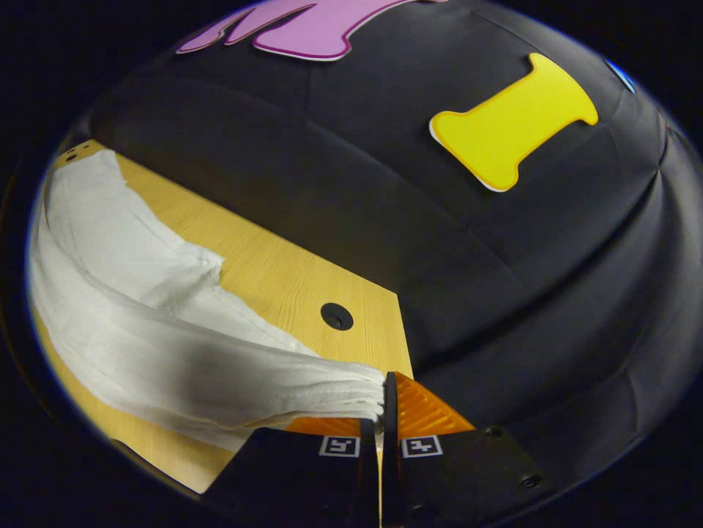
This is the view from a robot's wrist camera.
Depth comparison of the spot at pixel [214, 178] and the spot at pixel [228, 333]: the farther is the spot at pixel [214, 178].
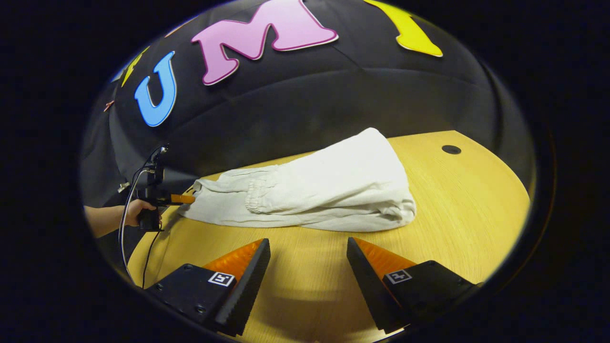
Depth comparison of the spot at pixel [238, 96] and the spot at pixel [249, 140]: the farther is the spot at pixel [249, 140].
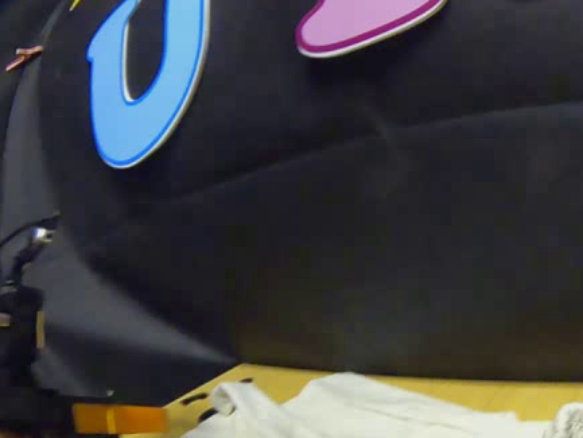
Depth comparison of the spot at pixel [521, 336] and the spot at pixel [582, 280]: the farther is the spot at pixel [521, 336].
